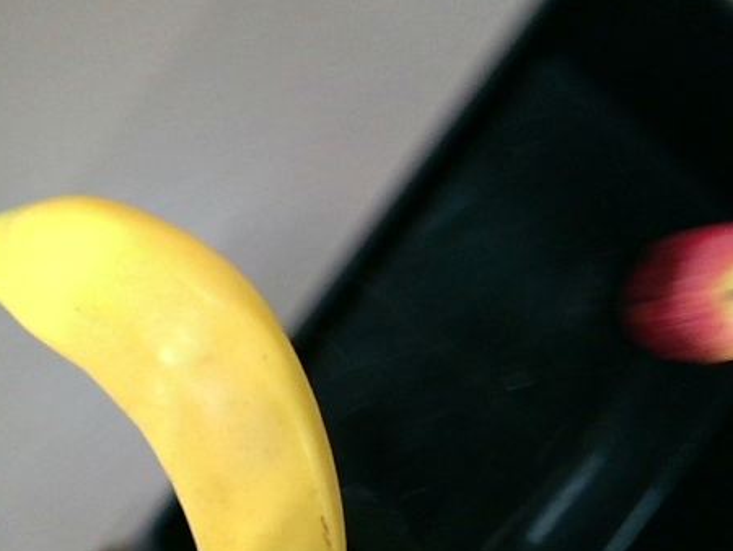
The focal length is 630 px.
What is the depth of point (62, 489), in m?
0.34
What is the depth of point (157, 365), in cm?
11.8
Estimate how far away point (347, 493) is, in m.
0.35
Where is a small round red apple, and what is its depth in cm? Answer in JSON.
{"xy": [720, 294], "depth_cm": 29.1}
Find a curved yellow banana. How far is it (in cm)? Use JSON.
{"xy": [113, 286], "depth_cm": 11.8}
